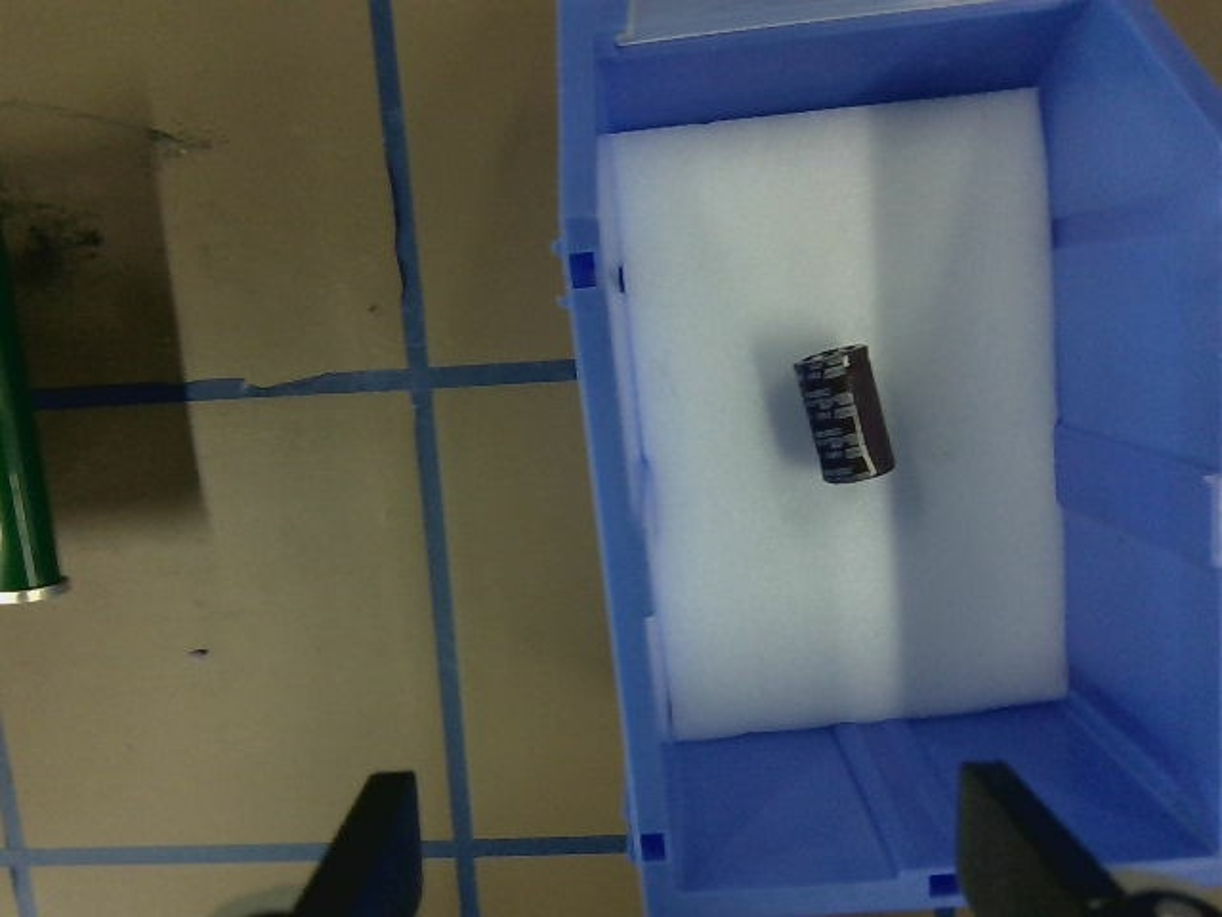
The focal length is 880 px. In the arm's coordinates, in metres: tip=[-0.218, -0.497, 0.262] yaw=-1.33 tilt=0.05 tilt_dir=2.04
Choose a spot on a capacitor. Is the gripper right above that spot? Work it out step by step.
Capacitor: at (837, 386)
Going straight down, the gripper lands at: (671, 531)
Gap right in the image ≈ 0.068 m
Gap up in the image ≈ 0.065 m
Image right, in the arm's axes = (cos(yaw), sin(yaw)) = (cos(-1.33), sin(-1.33)) = (0.238, -0.971)
Image up, in the arm's axes = (-sin(yaw), cos(yaw)) = (0.971, 0.238)
Move = gap right * image right + gap up * image up = 0.068 * (0.238, -0.971) + 0.065 * (0.971, 0.238) = (0.079, -0.051) m
New position = tip + move = (-0.218, -0.497) + (0.079, -0.051) = (-0.139, -0.548) m
Distance to move = sqrt(0.079^2 + (-0.051)^2) = 0.094 m
Lined up (within 0.02 m)? 0.094 >= 0.02, so no
